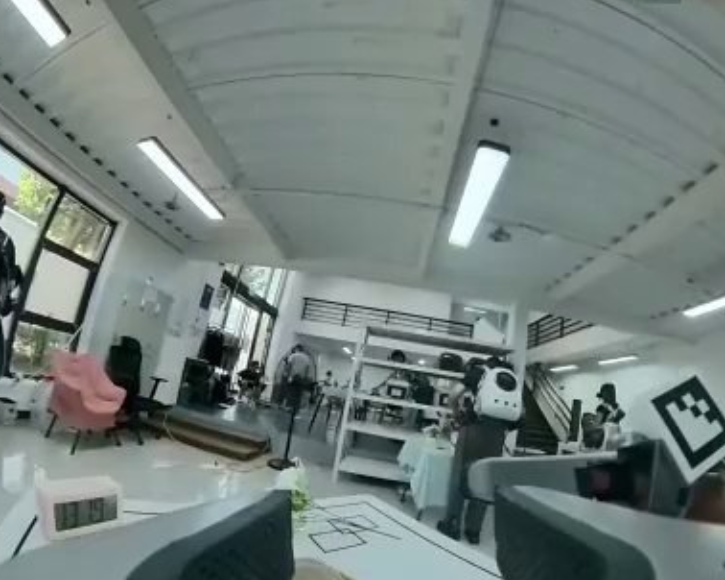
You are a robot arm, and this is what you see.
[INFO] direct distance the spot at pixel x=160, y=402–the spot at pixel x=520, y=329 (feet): 15.6
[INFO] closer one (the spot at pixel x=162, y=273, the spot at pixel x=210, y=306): spot at pixel x=162, y=273
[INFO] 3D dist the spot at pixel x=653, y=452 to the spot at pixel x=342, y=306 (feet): 14.2
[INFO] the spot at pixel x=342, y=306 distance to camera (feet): 14.4
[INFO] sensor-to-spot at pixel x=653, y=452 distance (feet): 0.3
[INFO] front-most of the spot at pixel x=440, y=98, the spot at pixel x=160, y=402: spot at pixel x=440, y=98
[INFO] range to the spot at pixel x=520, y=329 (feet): 11.5
